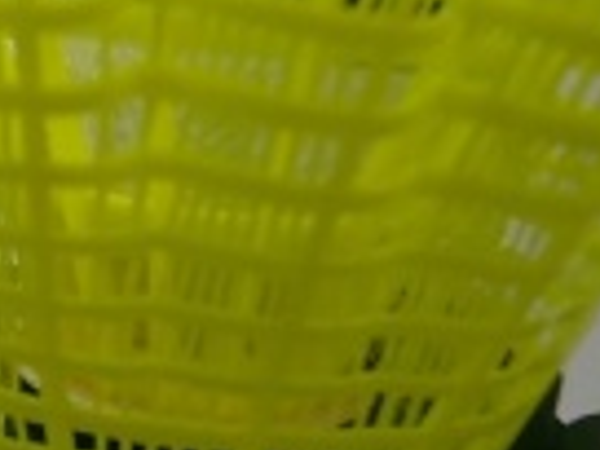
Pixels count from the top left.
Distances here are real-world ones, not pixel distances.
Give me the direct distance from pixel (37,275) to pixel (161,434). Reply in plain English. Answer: Somewhere around 1.4 centimetres.
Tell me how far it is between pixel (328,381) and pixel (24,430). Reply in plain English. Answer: About 2.1 centimetres, straight-line.
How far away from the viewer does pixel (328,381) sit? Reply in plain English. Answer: Depth: 6.1 centimetres.
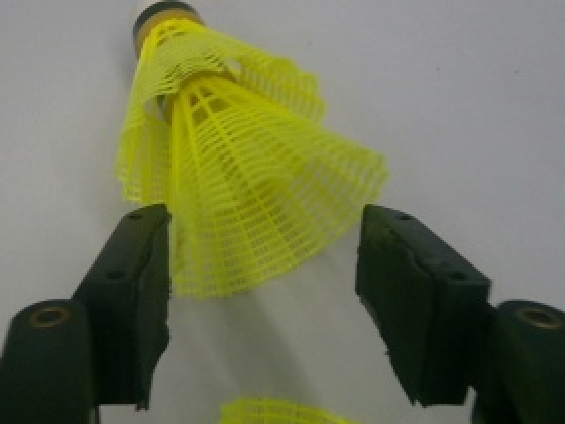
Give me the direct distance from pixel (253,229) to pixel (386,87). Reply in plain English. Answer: Somewhere around 8.6 centimetres.
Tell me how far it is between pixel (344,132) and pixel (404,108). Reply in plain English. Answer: About 2.9 centimetres, straight-line.
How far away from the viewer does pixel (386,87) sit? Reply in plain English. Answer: Depth: 18.7 centimetres.
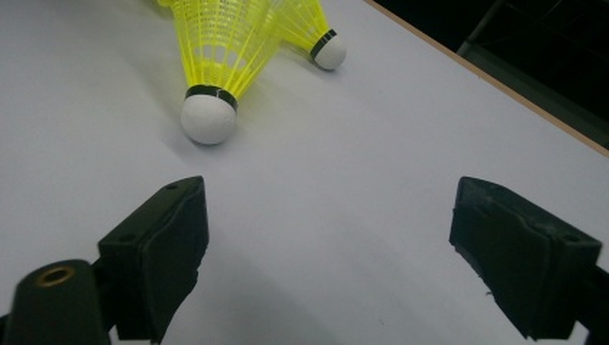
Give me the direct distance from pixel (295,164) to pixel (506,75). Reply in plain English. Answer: Somewhere around 164.1 centimetres.
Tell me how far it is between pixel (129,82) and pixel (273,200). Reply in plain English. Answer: About 10.9 centimetres, straight-line.
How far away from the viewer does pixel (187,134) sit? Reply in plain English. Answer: Depth: 16.7 centimetres.
